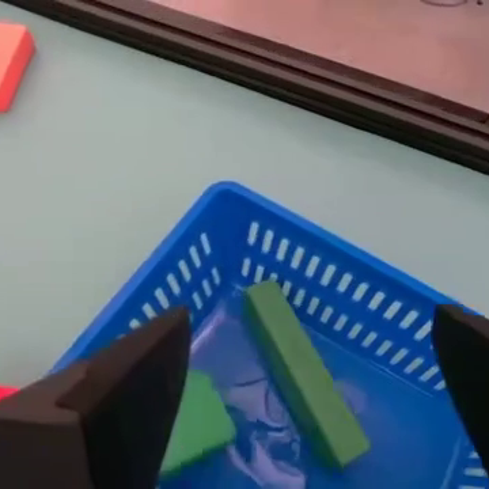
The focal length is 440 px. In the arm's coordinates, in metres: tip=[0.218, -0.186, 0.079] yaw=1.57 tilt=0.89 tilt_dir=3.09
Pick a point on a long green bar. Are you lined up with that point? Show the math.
Long green bar: at (303, 374)
Spot straight below the gripper: (289, 383)
Offset right in the picture ~ 0.005 m
Offset up in the picture ~ 0.003 m
Picture right, in the arm's axes = (cos(yaw), sin(yaw)) = (cos(1.57), sin(1.57)) = (0.001, 1.000)
Picture up, in the arm's axes = (-sin(yaw), cos(yaw)) = (-1.000, 0.001)
Move = offset right * picture right + offset up * picture up = 0.005 * (0.001, 1.000) + 0.003 * (-1.000, 0.001) = (-0.003, 0.005) m
Target = tip + move = (0.218, -0.186) + (-0.003, 0.005) = (0.215, -0.181) m
Length of the move = sqrt((-0.003)**2 + 0.005**2) = 0.006 m
Lined up (within 0.02 m)? 0.006 < 0.02, so yes
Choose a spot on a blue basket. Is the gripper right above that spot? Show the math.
Blue basket: at (376, 319)
Spot straight below the gripper: (289, 383)
Offset right in the picture ~ 0.035 m
Offset up in the picture ~ 0.024 m
Picture right, in the arm's axes = (cos(yaw), sin(yaw)) = (cos(1.57), sin(1.57)) = (0.001, 1.000)
Picture up, in the arm's axes = (-sin(yaw), cos(yaw)) = (-1.000, 0.001)
Move = offset right * picture right + offset up * picture up = 0.035 * (0.001, 1.000) + 0.024 * (-1.000, 0.001) = (-0.024, 0.035) m
Target = tip + move = (0.218, -0.186) + (-0.024, 0.035) = (0.194, -0.151) m
Length of the move = sqrt((-0.024)**2 + 0.035**2) = 0.042 m
Lined up (within 0.02 m)? 0.042 >= 0.02, so no
